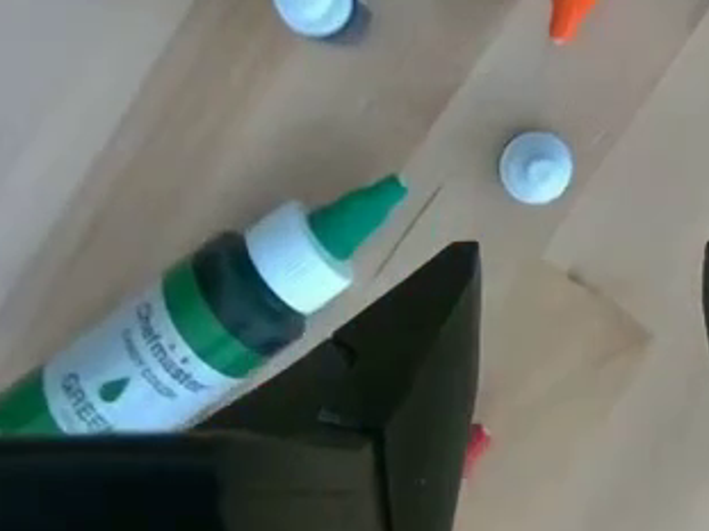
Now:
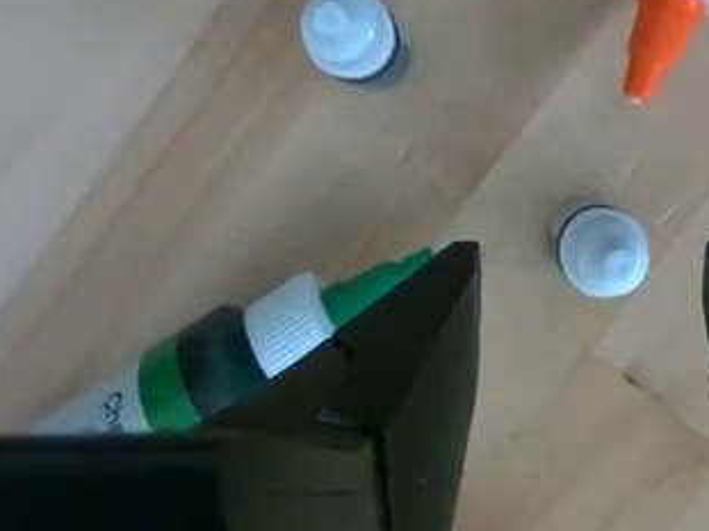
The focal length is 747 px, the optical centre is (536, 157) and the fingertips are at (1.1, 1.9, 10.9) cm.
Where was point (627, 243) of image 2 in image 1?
[551, 155]
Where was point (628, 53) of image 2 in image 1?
[551, 3]
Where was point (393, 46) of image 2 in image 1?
[351, 7]
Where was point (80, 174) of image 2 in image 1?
[98, 129]
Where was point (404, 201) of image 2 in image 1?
[372, 138]
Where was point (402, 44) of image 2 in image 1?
[360, 5]
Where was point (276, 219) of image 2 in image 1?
[266, 159]
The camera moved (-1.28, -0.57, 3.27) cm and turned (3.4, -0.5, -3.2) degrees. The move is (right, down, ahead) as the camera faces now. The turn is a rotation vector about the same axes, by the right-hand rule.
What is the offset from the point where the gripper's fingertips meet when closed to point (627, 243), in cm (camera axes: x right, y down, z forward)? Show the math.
Match in image 1: (551, 155)
Lens distortion: small
With the camera's turn undone = (551, 155) rotated by (-3.4, 0.5, 3.2) degrees = (556, 200)
Disparity in x = 556 - 627 = -71 px
Pixels from centre = 556 - 536 = 20 px
Depth = (focal length * move right - pixels from centre * move ahead) / disparity = (747 * (-1.28) - 20 * 3.27) / (-71) = (-956.16 - 65.4) / (-71) = -1021.56 / (-71) = 14.4 cm
Right of the camera = (x - centre x) * depth / focal length = (627 - 536) * 14.4 / 747 = 1.8 cm
Down from the camera = (y - centre y) * depth / focal length = (243 - 157) * 14.4 / 747 = 1.7 cm
Offset = (right, down, depth) - fingertips = (1.8, 1.7, 14.4) - (1.1, 1.9, 10.9) = (0.7, -0.2, 3.5) cm
Is that point where the fingertips would close? no
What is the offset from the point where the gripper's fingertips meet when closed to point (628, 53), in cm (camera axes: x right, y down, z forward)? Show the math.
Match in image 1: (551, 3)
Lens distortion: small
With the camera's turn undone = (551, 3) rotated by (-3.4, 0.5, 3.2) degrees = (565, 50)
Disparity in x = 565 - 628 = -63 px
Pixels from centre = 565 - 536 = 29 px
Depth = (focal length * move right - pixels from centre * move ahead) / disparity = (747 * (-1.28) - 29 * 3.27) / (-63) = (-956.16 - 94.83) / (-63) = -1050.99 / (-63) = 16.7 cm
Right of the camera = (x - centre x) * depth / focal length = (628 - 536) * 16.7 / 747 = 2.1 cm
Down from the camera = (y - centre y) * depth / focal length = (53 - 157) * 16.7 / 747 = -2.3 cm
Offset = (right, down, depth) - fingertips = (2.1, -2.3, 16.7) - (1.1, 1.9, 10.9) = (1.0, -4.2, 5.8) cm
Is that point where the fingertips would close? no
